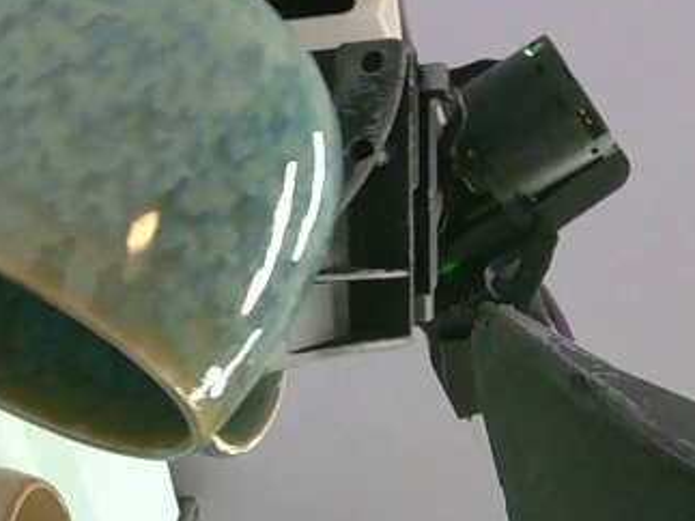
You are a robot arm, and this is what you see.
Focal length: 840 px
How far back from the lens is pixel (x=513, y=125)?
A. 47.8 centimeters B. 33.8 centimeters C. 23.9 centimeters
B
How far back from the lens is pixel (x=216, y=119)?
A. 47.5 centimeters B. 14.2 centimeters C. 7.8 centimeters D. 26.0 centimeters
B
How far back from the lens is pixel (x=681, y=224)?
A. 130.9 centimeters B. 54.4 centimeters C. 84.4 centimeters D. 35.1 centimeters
C
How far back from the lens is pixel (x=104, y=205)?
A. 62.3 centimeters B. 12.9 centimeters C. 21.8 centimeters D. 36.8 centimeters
B
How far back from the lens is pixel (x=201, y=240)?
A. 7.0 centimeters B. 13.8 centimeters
B
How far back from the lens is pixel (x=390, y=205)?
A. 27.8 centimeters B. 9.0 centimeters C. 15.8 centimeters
A
